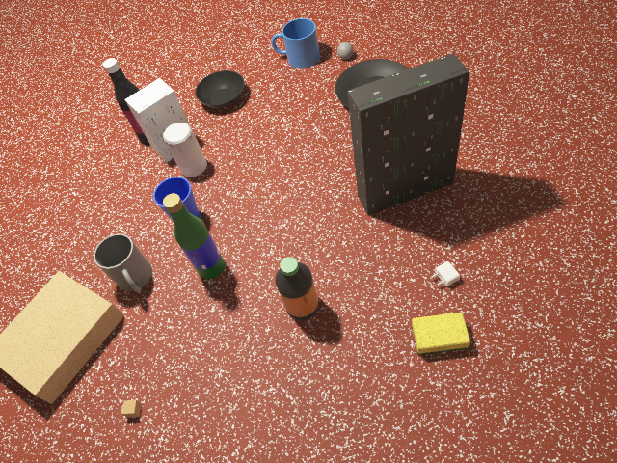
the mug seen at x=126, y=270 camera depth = 99.6 cm.
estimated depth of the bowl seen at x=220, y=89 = 137.9 cm.
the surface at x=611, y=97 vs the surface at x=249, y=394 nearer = The surface at x=249, y=394.
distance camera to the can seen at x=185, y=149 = 114.3 cm.
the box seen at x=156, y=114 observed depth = 115.6 cm.
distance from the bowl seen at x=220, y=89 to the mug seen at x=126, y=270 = 60.8 cm.
